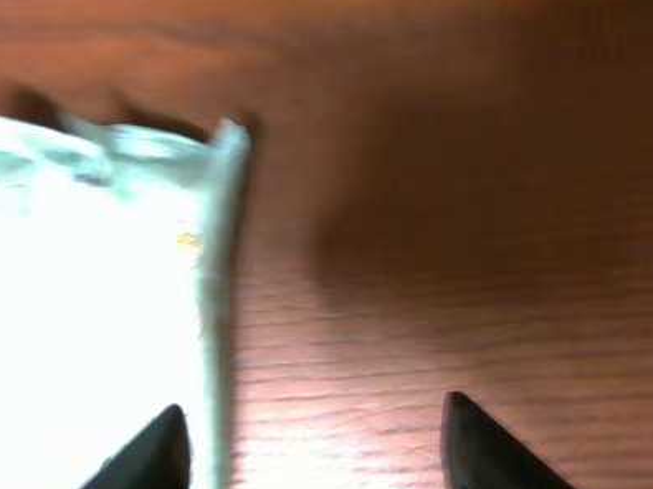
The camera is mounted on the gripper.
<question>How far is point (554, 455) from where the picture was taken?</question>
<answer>Measured from the camera, point (554, 455) is 0.145 m away.</answer>
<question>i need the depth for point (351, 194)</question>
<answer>The depth of point (351, 194) is 0.152 m.</answer>
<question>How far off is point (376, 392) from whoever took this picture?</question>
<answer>Point (376, 392) lies at roughly 0.151 m from the camera.</answer>
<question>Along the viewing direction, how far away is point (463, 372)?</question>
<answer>From the viewpoint of this photo, point (463, 372) is 0.148 m away.</answer>
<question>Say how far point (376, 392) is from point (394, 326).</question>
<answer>distance from point (376, 392) to point (394, 326) is roughly 0.019 m</answer>
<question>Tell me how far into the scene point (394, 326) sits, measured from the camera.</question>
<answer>The range from the camera to point (394, 326) is 0.150 m.</answer>
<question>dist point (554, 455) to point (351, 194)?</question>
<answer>Measured point to point, point (554, 455) and point (351, 194) are 0.089 m apart.</answer>
